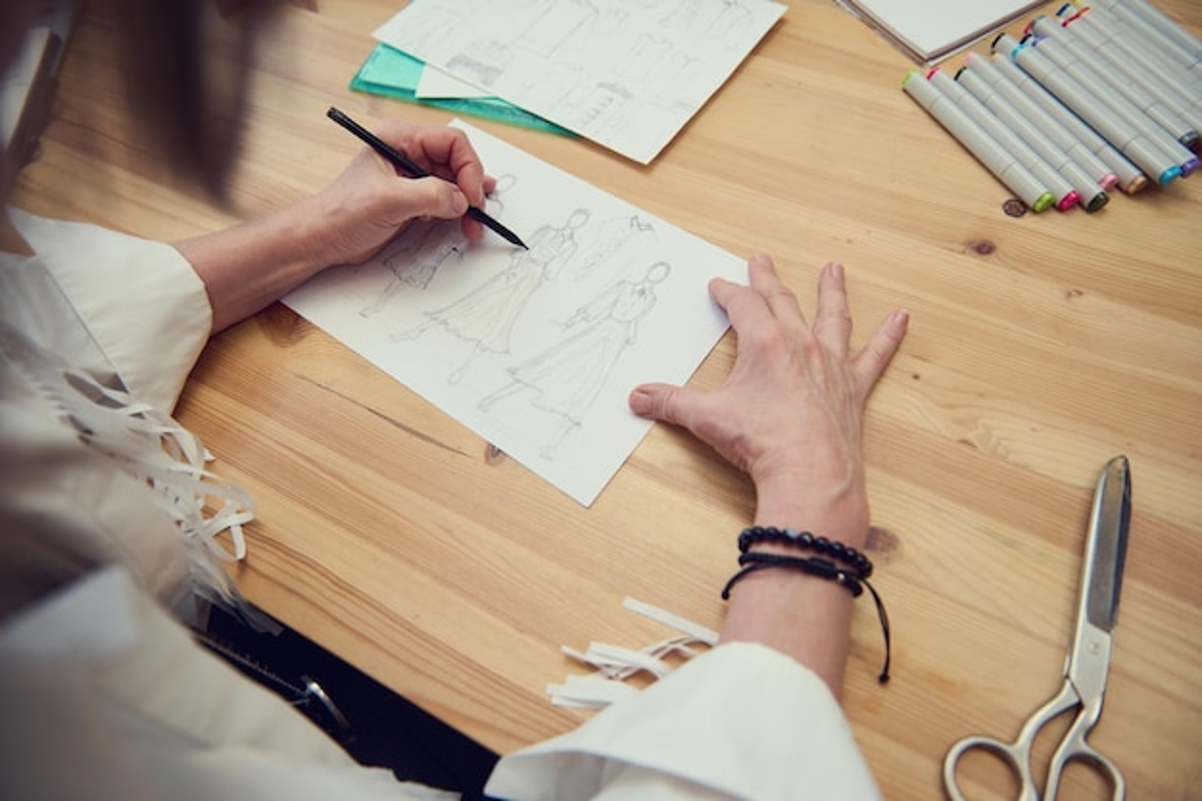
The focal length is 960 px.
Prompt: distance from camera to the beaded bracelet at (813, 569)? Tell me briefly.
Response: Roughly 46.8cm from the viewpoint.

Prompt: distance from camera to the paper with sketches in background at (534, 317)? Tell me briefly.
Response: Roughly 57.5cm from the viewpoint.

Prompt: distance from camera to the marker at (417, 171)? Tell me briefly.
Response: Roughly 60.3cm from the viewpoint.

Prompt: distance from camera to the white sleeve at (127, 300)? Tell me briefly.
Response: Roughly 53.2cm from the viewpoint.

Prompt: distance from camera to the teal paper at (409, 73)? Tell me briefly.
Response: Roughly 69.1cm from the viewpoint.

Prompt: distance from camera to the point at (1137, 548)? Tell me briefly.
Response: Roughly 49.0cm from the viewpoint.

